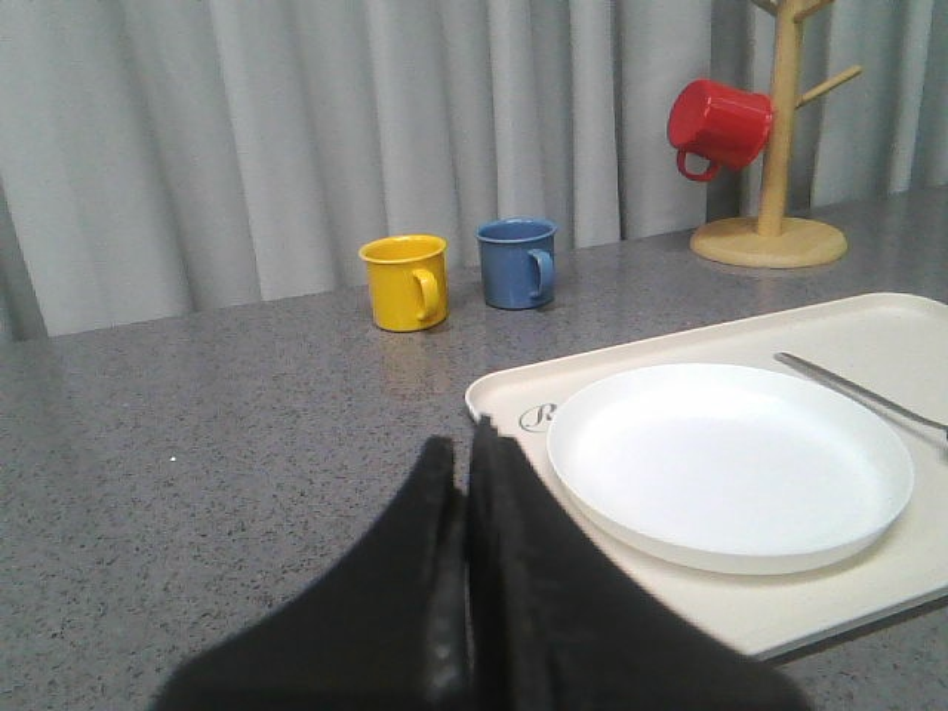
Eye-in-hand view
(1) Which of the red mug @ (719, 122) or the tray @ (883, 341) is the shorter distance from the camera?
1: the red mug 2: the tray
Solution: 2
(2) Would a ruler show the red mug @ (719, 122) as wider than 0.2 m?
1: Yes 2: No
Solution: 2
(3) Depth reading at the plate @ (716, 467)?
1: 0.267 m 2: 0.176 m 3: 0.404 m 4: 0.116 m
Solution: 3
